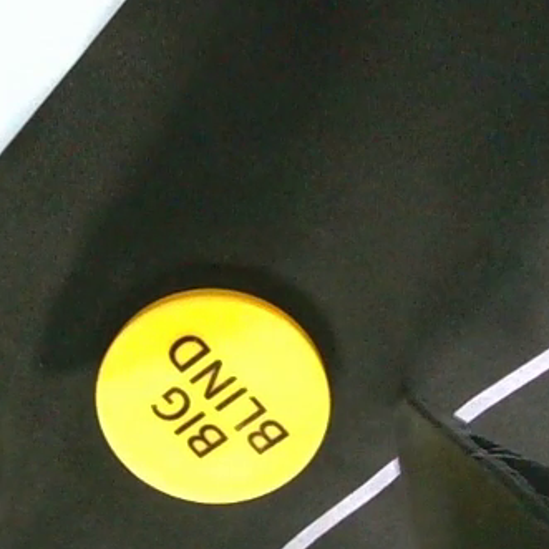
> How broad is the yellow BIG BLIND button at (x=213, y=378), in millimeters? Roughly is fine. Just the number.
50
> Tell me the distance between the camera and the yellow BIG BLIND button at (x=213, y=378). Use millimeters. Roughly is fine. Just the number.
151
